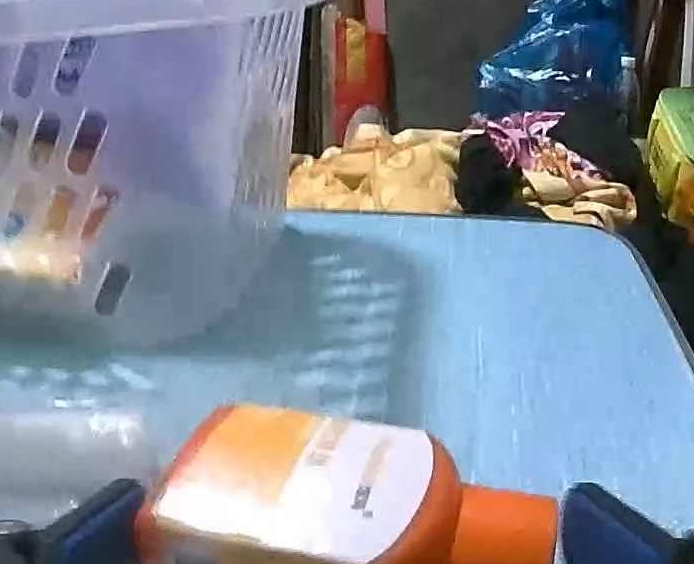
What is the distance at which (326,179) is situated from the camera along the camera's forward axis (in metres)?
1.204

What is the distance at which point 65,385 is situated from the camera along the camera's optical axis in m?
0.245

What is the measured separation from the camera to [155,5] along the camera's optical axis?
20.1cm

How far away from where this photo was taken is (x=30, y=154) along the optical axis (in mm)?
233

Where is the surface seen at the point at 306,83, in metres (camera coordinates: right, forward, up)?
(-0.142, 2.545, 0.692)

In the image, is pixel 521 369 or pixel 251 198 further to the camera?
pixel 251 198

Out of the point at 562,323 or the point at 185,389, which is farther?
the point at 562,323

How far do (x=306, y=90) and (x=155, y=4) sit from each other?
95.41 inches

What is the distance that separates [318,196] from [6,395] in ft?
3.118

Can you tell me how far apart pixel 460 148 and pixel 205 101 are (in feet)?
3.291

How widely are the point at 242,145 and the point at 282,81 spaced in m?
0.080

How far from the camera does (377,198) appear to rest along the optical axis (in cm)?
110.9

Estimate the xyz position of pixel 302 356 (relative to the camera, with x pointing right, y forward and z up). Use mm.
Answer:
(-16, 260, -26)

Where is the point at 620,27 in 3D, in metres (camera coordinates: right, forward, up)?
(0.604, 1.520, 0.571)

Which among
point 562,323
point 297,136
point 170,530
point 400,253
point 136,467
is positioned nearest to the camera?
point 170,530

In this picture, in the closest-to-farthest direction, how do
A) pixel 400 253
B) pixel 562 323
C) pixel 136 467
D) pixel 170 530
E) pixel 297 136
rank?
1. pixel 170 530
2. pixel 136 467
3. pixel 562 323
4. pixel 400 253
5. pixel 297 136

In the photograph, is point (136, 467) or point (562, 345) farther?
point (562, 345)

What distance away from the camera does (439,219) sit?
0.379 meters

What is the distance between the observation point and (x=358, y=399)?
0.772 ft

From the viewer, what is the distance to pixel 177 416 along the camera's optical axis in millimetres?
228

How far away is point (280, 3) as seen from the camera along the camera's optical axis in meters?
0.248

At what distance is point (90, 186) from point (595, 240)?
0.239 meters

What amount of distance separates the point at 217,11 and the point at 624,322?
0.188m
